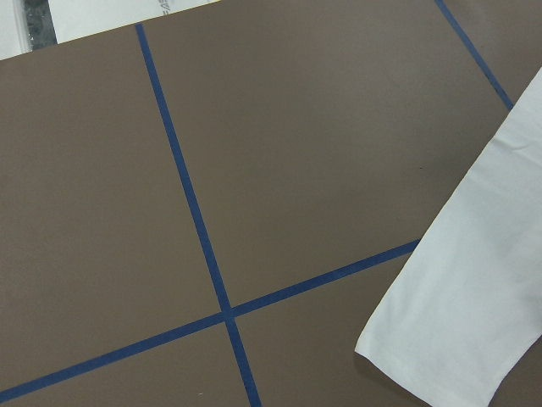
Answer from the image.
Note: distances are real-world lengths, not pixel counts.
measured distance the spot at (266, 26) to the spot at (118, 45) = 0.195 m.
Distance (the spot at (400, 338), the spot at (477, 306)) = 0.086 m.
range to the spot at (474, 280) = 0.406 m.
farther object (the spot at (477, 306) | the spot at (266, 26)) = The spot at (266, 26).
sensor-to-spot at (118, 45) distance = 0.512 m.
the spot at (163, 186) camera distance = 0.443 m.
